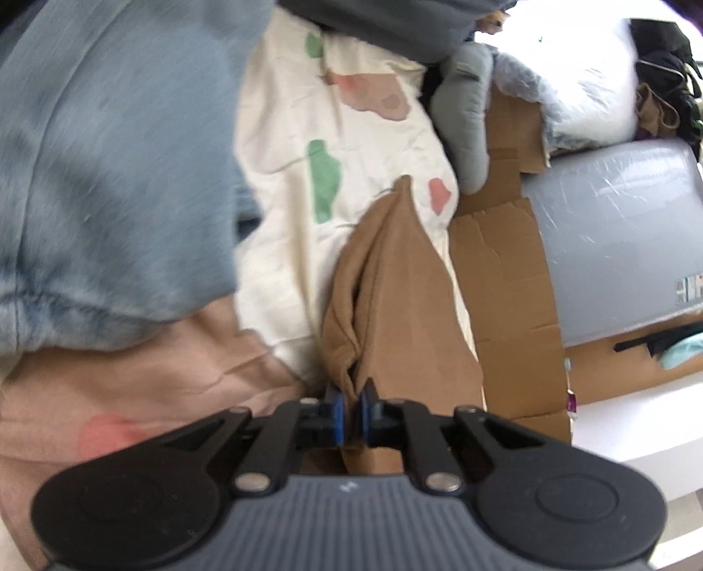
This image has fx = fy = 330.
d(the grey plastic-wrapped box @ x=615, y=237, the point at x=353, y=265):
71.1 cm
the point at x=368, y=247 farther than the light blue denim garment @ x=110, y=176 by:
18.7 cm
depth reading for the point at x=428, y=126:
42.0 cm
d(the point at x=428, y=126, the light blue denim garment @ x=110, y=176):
46.4 cm
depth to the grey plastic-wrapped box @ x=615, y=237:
54.8 cm
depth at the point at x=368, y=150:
32.9 cm
